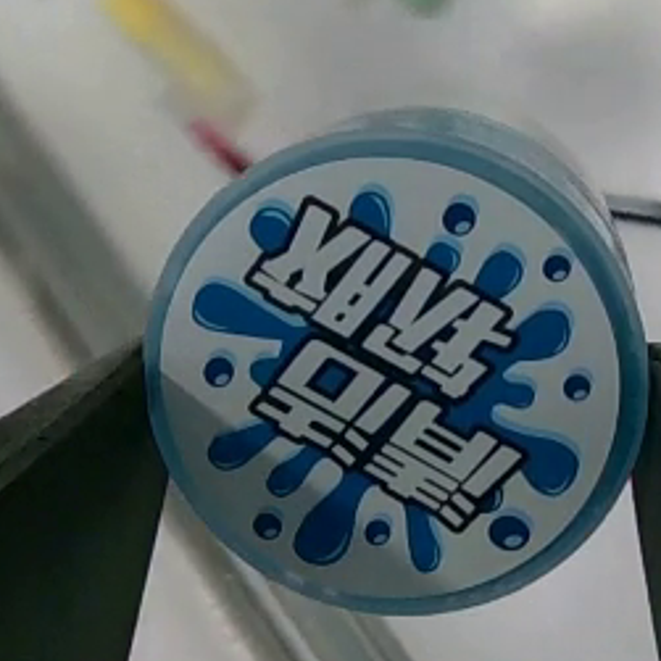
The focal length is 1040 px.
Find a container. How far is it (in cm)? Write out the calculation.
Position in the image: (401, 362)
Edge pixels: (153, 430), (635, 304)
Apparent size = sqrt((635 - 153)**2 + (430 - 304)**2) = 498 px
Real size ~ 6.3 cm
Distance = focal length * real size / apparent size = 1040 * 6.3 / 498 = 13.2 cm
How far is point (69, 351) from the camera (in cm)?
57.9
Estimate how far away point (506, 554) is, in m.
0.133
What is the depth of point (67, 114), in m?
0.606
